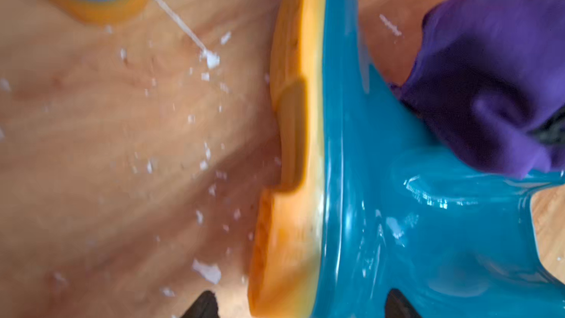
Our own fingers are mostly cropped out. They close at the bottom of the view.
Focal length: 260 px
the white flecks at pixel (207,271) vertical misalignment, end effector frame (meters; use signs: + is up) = -0.045
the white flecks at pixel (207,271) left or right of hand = left
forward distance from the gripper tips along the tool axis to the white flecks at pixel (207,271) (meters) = 0.052
